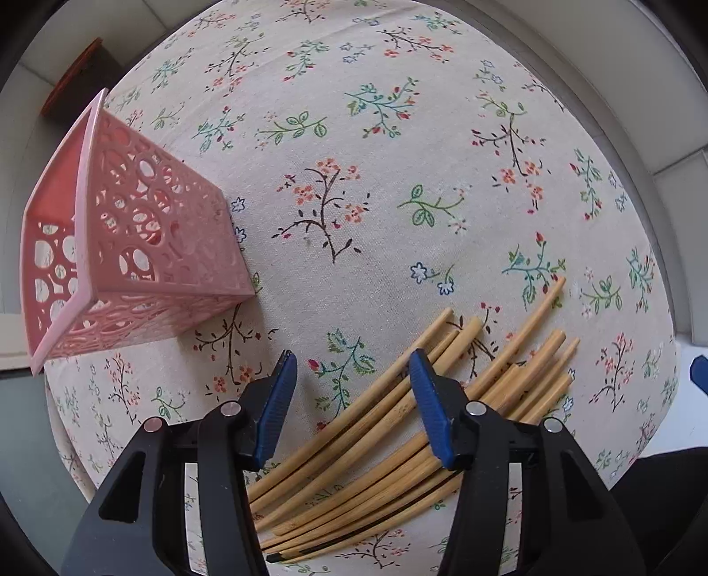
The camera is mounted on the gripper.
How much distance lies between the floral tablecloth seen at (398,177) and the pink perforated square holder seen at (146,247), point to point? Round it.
~12 centimetres
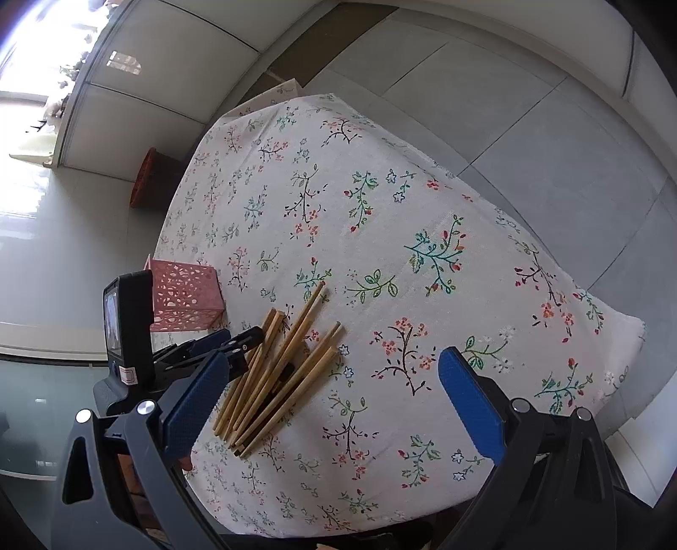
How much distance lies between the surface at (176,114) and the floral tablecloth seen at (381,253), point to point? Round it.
~115 centimetres
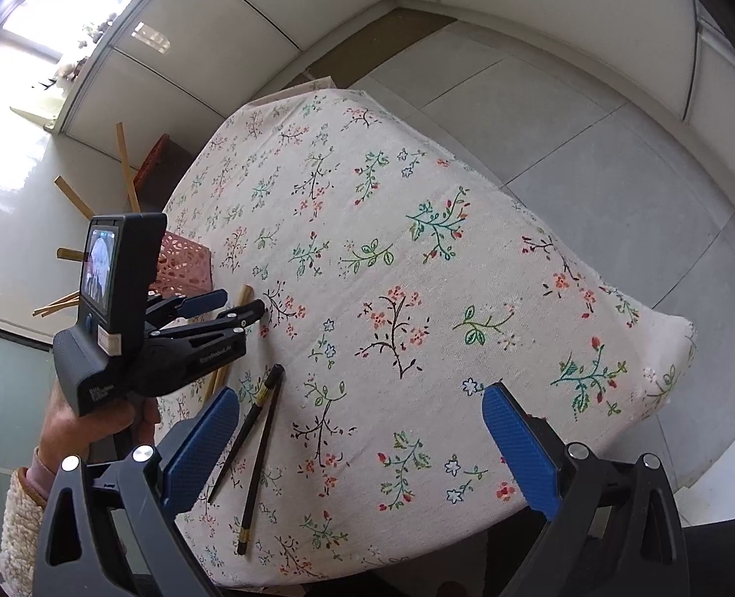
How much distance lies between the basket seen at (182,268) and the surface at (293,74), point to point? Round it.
~109 centimetres
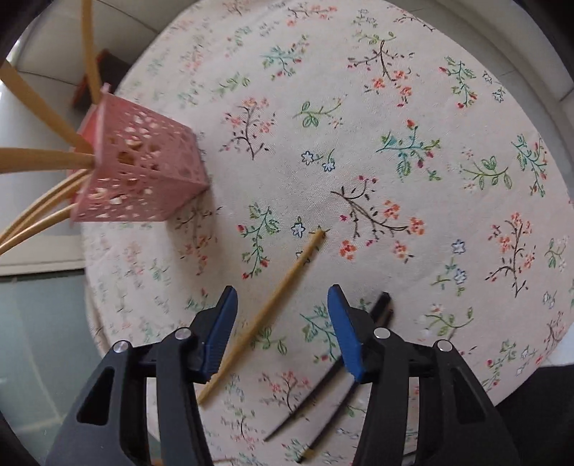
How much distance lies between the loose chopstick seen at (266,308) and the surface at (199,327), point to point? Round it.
~8 centimetres
